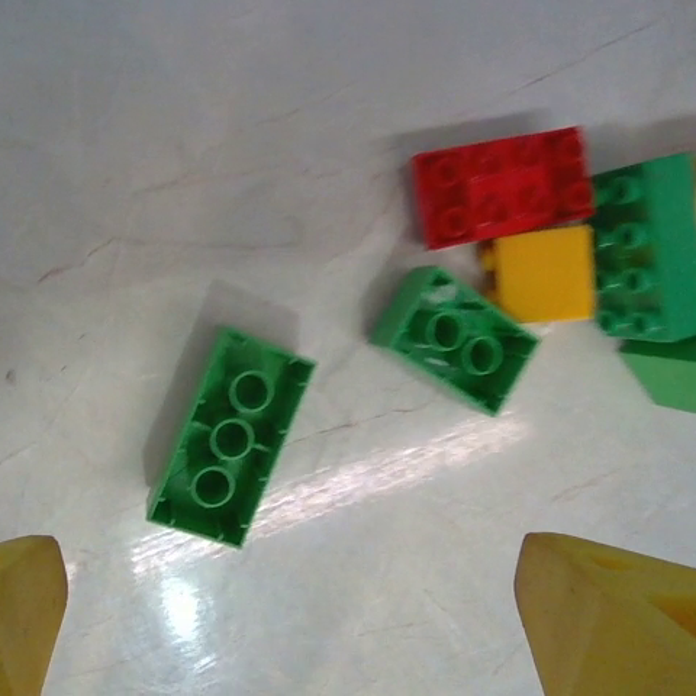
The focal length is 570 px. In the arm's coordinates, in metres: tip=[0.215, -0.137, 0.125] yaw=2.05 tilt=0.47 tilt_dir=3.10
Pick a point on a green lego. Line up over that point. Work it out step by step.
Green lego: at (440, 325)
Spot straight below the gripper: (219, 451)
Error right in the picture: about 0.077 m
Error up in the picture: about 0.038 m
Picture right, in the arm's axes = (cos(yaw), sin(yaw)) = (cos(2.05), sin(2.05)) = (-0.461, 0.887)
Picture up, in the arm's axes = (-sin(yaw), cos(yaw)) = (-0.887, -0.461)
Move = error right * picture right + error up * picture up = 0.077 * (-0.461, 0.887) + 0.038 * (-0.887, -0.461) = (-0.069, 0.051) m
New position = tip + move = (0.215, -0.137) + (-0.069, 0.051) = (0.146, -0.086) m
Distance to move = sqrt((-0.069)^2 + 0.051^2) = 0.086 m
Lined up to begin with (within 0.02 m)? 0.086 >= 0.02, so no
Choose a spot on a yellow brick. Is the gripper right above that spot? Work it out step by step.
Yellow brick: at (543, 268)
Spot straight below the gripper: (219, 451)
Error right in the picture: about 0.111 m
Error up in the picture: about 0.057 m
Picture right, in the arm's axes = (cos(yaw), sin(yaw)) = (cos(2.05), sin(2.05)) = (-0.461, 0.887)
Picture up, in the arm's axes = (-sin(yaw), cos(yaw)) = (-0.887, -0.461)
Move = error right * picture right + error up * picture up = 0.111 * (-0.461, 0.887) + 0.057 * (-0.887, -0.461) = (-0.102, 0.072) m
New position = tip + move = (0.215, -0.137) + (-0.102, 0.072) = (0.113, -0.065) m
Distance to move = sqrt((-0.102)^2 + 0.072^2) = 0.125 m
Lined up (within 0.02 m)? 0.125 >= 0.02, so no
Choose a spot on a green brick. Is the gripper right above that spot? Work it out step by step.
Green brick: at (651, 282)
Spot straight below the gripper: (219, 451)
Error right in the picture: about 0.152 m
Error up in the picture: about 0.053 m
Picture right, in the arm's axes = (cos(yaw), sin(yaw)) = (cos(2.05), sin(2.05)) = (-0.461, 0.887)
Picture up, in the arm's axes = (-sin(yaw), cos(yaw)) = (-0.887, -0.461)
Move = error right * picture right + error up * picture up = 0.152 * (-0.461, 0.887) + 0.053 * (-0.887, -0.461) = (-0.117, 0.110) m
New position = tip + move = (0.215, -0.137) + (-0.117, 0.110) = (0.098, -0.027) m
Distance to move = sqrt((-0.117)^2 + 0.110^2) = 0.161 m
Lined up (within 0.02 m)? 0.161 >= 0.02, so no
